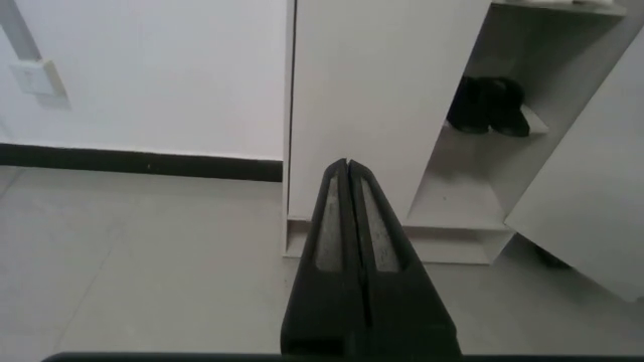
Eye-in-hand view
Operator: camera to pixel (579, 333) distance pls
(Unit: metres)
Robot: Approx. 0.641 m
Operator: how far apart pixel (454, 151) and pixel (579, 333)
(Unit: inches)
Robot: Approx. 17.5 in
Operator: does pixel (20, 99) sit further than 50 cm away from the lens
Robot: Yes
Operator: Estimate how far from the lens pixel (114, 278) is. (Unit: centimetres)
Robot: Approx. 63.1 cm
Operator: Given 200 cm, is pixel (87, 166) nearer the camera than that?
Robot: Yes
